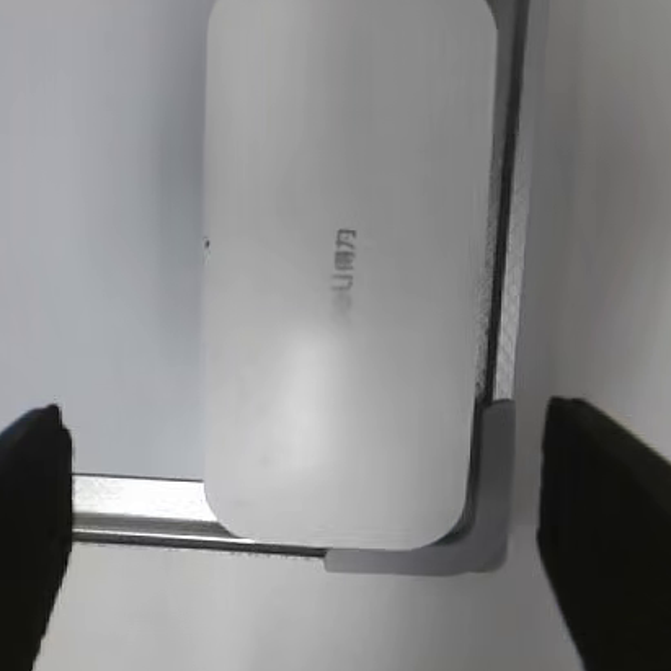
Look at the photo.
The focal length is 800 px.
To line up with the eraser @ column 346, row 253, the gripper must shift right.
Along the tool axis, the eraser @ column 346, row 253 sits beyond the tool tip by 0.065 m.
